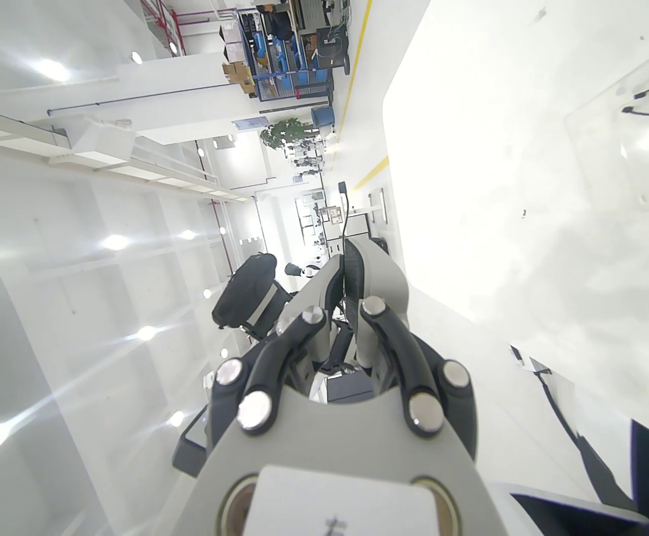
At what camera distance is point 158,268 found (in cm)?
479.9

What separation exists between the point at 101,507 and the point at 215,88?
22.324ft

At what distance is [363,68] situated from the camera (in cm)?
281.0

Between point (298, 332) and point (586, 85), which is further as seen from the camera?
point (586, 85)

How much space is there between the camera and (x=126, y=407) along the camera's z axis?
364.7cm

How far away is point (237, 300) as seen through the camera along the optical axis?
168mm

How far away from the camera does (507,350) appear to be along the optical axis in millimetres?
1279

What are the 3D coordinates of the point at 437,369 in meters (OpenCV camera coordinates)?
(0.029, 0.037, 0.071)

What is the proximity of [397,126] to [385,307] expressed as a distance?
65.8 centimetres

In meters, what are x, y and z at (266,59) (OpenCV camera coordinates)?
(-1.375, -3.416, 4.041)

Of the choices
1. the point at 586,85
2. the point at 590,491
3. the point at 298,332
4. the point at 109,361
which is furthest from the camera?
the point at 109,361

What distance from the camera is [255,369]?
0.218 ft

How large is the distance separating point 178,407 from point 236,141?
6509 mm

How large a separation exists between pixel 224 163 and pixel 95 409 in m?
5.908

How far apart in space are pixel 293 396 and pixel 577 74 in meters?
0.340

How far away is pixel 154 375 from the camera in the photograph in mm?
4157

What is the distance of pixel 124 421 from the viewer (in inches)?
140.71

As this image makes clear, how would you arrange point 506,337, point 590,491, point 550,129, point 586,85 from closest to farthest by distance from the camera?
1. point 586,85
2. point 550,129
3. point 506,337
4. point 590,491

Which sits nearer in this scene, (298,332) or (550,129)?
(298,332)

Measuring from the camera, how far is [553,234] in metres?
0.262

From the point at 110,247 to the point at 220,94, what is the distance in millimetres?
3494

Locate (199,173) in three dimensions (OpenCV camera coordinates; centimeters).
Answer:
(-398.0, -211.2, 621.5)

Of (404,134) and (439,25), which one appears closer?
(439,25)
